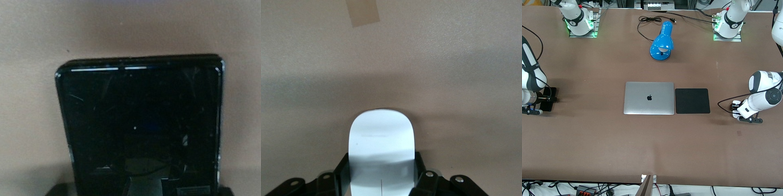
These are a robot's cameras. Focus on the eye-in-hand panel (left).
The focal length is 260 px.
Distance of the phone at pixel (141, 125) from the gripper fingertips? 70mm, roughly.
